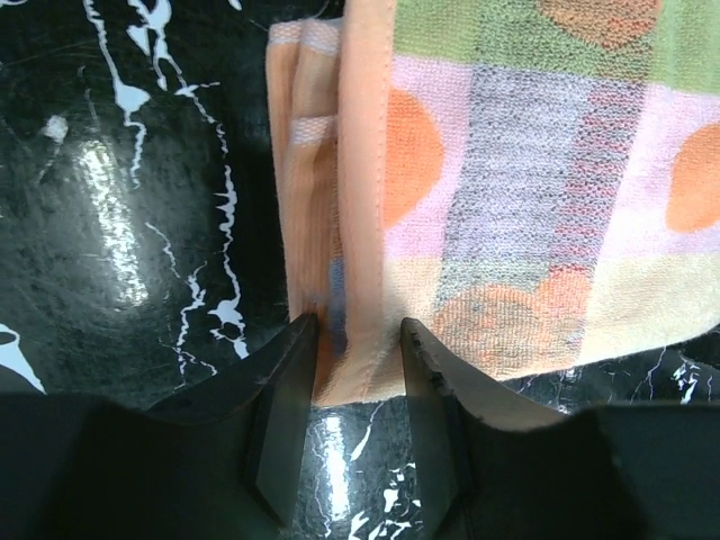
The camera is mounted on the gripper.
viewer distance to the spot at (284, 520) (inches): 4.1
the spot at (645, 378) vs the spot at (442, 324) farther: spot at (645, 378)
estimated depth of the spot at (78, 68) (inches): 4.4
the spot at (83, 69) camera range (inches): 4.4
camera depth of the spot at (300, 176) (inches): 5.2
